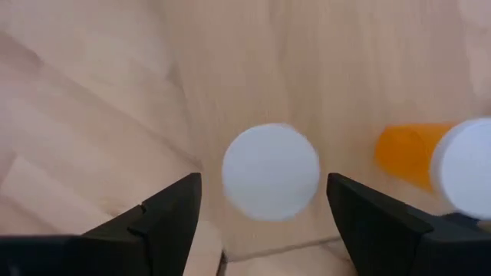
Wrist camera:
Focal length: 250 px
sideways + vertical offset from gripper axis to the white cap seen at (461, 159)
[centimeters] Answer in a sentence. Depth aside, aligning with the white cap seen at (461, 159) needs a move of 8.8 cm right and 0.8 cm up.
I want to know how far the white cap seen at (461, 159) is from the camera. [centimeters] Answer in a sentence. The white cap seen at (461, 159) is at a depth of 11.0 cm.
